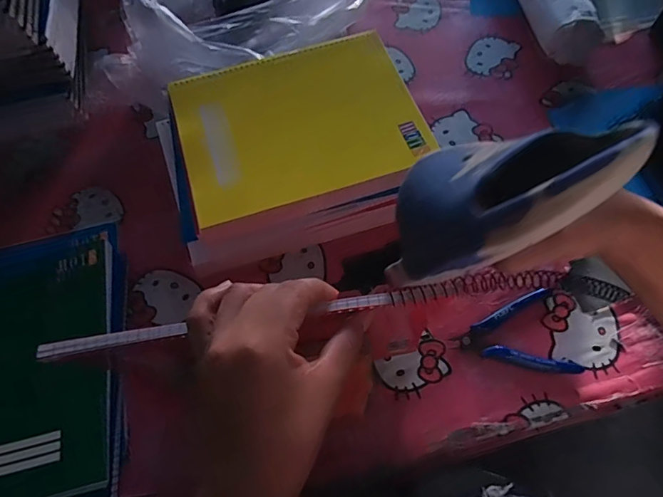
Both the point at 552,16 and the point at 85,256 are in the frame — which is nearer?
the point at 85,256

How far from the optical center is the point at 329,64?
49.2cm

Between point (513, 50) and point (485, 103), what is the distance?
11.3 centimetres

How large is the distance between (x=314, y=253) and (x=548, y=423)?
0.949 ft

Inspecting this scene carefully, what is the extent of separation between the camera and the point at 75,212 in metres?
0.565

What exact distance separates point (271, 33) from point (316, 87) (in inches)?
6.04

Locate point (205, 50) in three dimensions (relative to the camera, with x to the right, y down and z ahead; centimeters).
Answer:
(-15.1, -23.8, 54.7)

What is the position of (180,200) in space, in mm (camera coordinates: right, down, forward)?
(-164, -52, 491)

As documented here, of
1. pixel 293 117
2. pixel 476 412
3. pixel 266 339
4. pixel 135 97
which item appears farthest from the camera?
pixel 135 97

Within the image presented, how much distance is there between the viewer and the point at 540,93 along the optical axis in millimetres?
608

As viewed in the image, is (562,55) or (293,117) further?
(562,55)

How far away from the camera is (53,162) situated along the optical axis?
631mm

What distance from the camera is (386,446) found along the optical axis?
42.0cm

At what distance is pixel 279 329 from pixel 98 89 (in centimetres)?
49.8

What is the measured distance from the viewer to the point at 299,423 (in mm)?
225

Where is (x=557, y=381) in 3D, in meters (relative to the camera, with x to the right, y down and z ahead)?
(0.216, 0.128, 0.436)

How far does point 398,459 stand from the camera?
1.371ft

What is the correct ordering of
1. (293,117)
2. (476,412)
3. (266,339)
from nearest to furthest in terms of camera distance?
(266,339) < (476,412) < (293,117)

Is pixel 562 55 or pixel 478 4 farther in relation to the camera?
pixel 478 4

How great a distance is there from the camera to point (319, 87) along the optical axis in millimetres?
486

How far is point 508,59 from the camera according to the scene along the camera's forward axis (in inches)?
25.35

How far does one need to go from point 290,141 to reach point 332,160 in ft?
0.162

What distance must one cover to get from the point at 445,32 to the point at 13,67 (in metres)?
0.594
